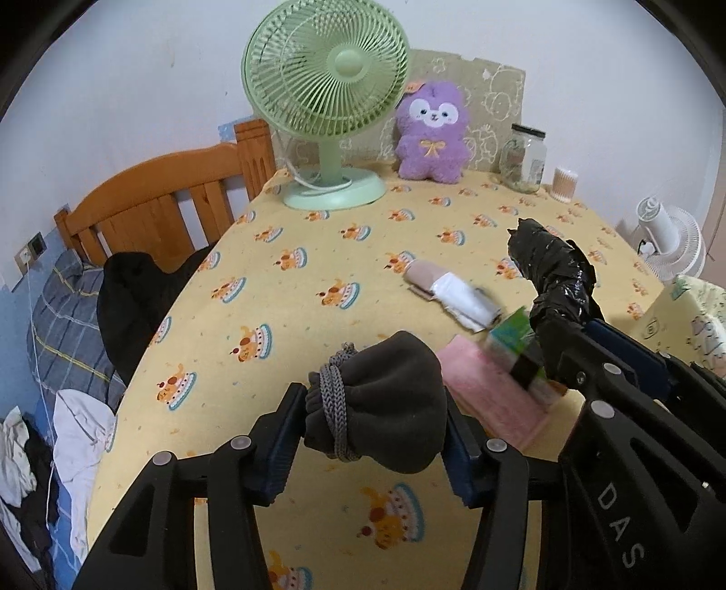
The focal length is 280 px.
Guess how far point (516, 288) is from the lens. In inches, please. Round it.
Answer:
approximately 10 in
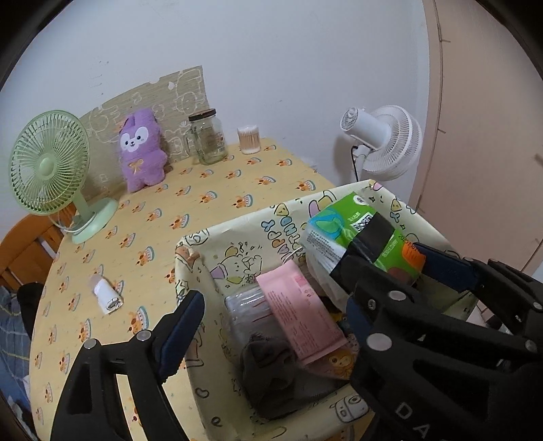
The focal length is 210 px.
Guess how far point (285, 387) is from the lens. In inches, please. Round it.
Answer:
approximately 4 in
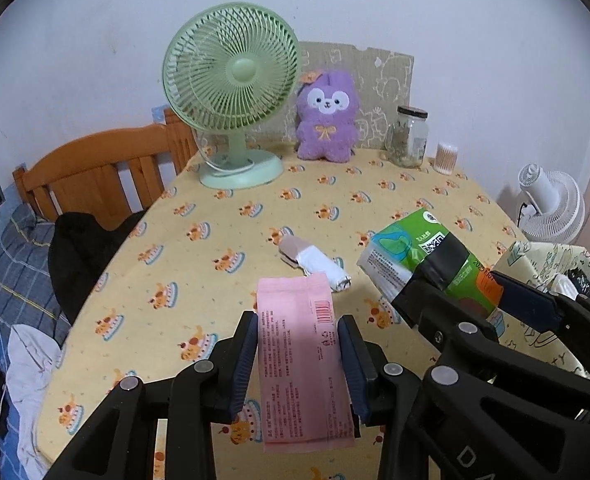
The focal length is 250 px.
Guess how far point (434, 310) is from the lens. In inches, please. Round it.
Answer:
approximately 4 in
